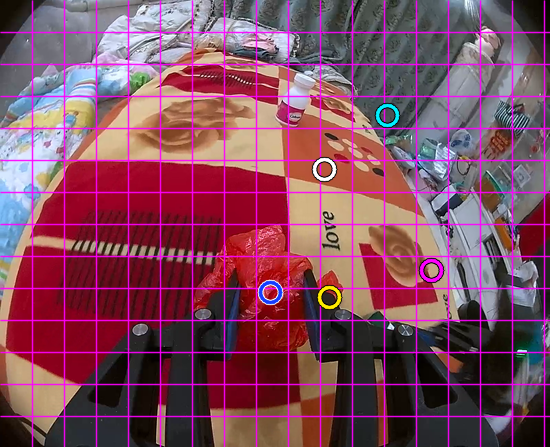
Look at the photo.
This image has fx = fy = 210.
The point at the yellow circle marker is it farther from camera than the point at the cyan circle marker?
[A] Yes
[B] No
[B]
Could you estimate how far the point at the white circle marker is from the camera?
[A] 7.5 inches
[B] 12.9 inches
[B]
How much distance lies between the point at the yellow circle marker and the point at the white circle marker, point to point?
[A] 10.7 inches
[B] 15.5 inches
[A]
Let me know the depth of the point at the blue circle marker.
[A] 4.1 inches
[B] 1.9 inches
[A]
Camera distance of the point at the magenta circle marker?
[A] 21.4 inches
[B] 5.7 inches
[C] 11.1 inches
[C]
